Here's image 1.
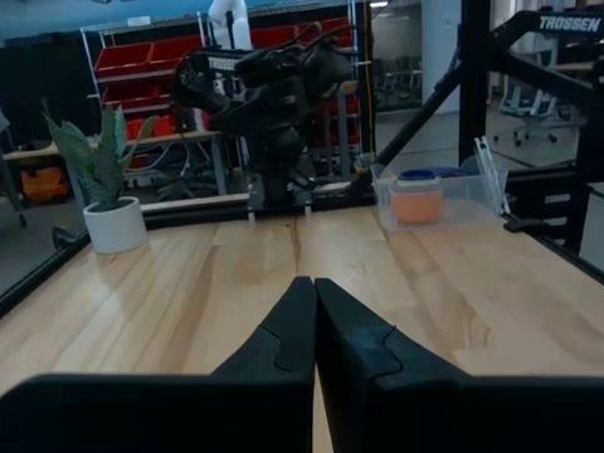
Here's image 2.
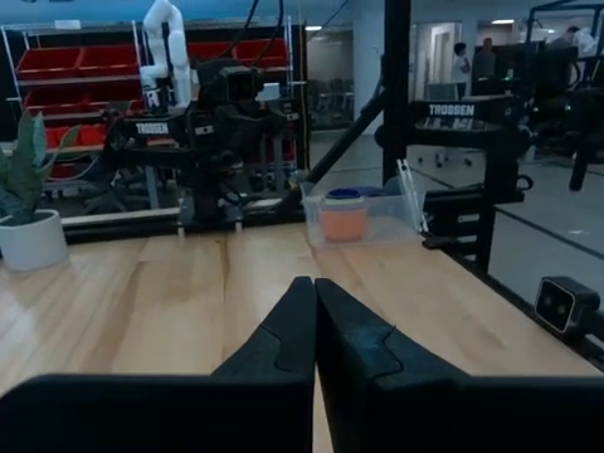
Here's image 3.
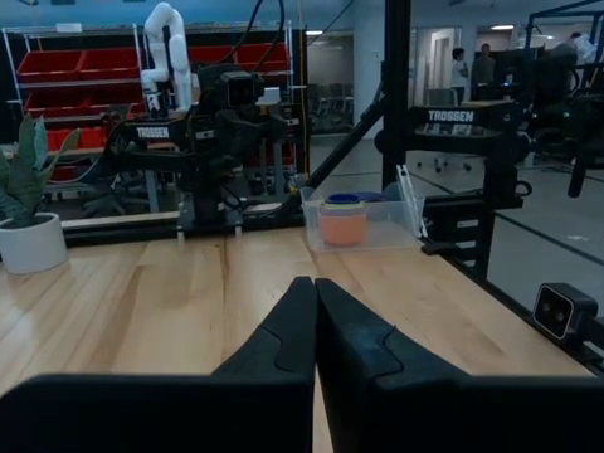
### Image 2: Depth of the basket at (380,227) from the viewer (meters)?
about 0.687m

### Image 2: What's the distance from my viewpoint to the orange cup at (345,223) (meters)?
about 0.669m

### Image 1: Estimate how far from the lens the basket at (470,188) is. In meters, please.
about 0.656m

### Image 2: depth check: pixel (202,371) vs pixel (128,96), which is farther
pixel (128,96)

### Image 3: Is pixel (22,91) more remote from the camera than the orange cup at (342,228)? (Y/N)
Y

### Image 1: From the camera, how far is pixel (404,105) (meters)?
about 5.015m

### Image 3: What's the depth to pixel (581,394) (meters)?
about 0.036m

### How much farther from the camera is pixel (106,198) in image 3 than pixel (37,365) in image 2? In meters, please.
3.045m

